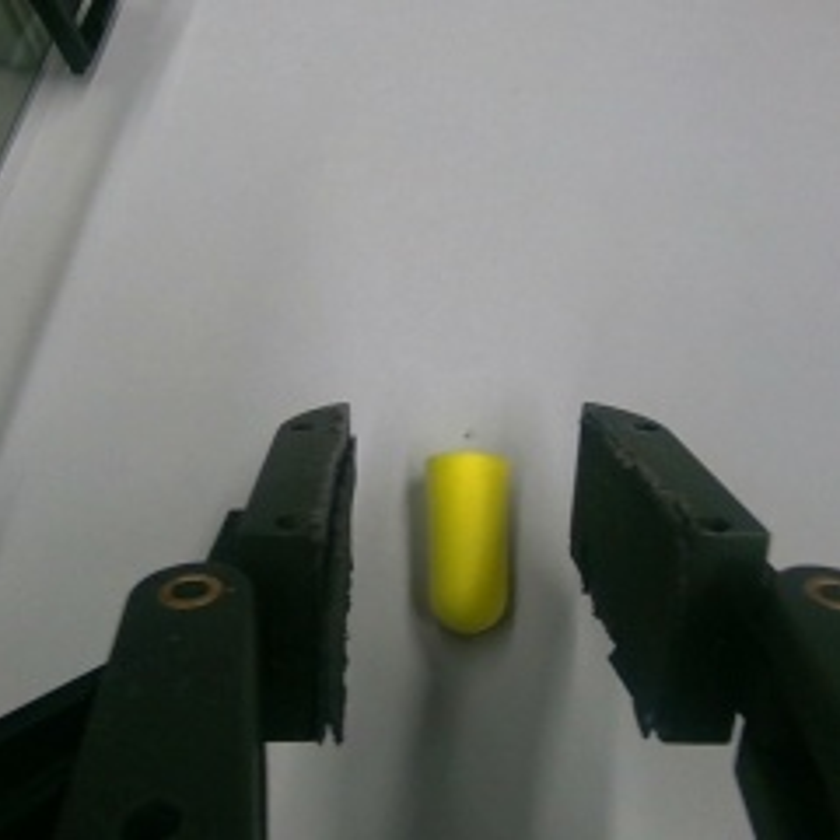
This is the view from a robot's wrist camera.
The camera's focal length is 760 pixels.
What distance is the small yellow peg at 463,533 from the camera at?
That's 108 mm.

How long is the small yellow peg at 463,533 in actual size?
26 mm end to end.

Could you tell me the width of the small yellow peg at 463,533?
About 12 mm, judging by the image.

